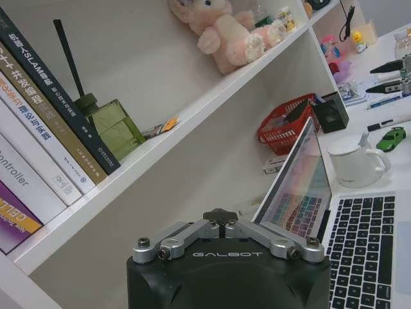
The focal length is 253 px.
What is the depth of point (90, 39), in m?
0.559
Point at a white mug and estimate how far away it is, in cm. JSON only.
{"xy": [355, 161], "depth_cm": 53.7}
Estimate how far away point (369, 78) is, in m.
1.036
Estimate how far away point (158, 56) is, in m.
0.685
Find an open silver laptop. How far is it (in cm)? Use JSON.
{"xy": [301, 187], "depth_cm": 42.9}
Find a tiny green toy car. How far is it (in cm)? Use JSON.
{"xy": [391, 138], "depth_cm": 62.4}
